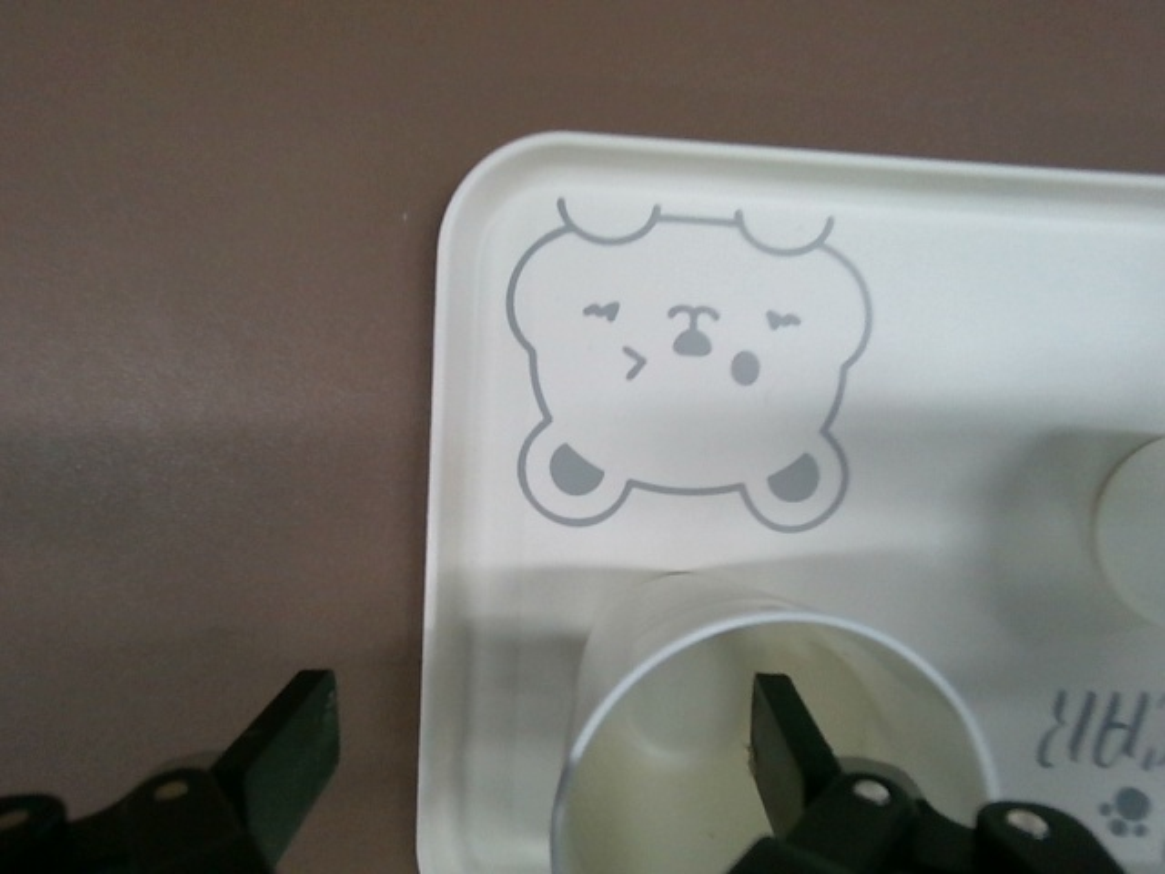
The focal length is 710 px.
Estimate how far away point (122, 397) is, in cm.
19.1
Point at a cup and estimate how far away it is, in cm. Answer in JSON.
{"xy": [658, 796], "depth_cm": 19.2}
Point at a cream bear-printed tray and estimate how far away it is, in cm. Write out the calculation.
Position in the image: (850, 383)
Opposite edges: (430, 504), (1093, 504)
Apparent span = 1093 - 430 = 663 px
Physical span ≈ 19.3 cm
Distance from the camera = focal length × physical span / apparent span = 710 × 19.3 / 663 = 20.7 cm
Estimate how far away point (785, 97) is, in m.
0.20
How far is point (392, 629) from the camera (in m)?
0.20
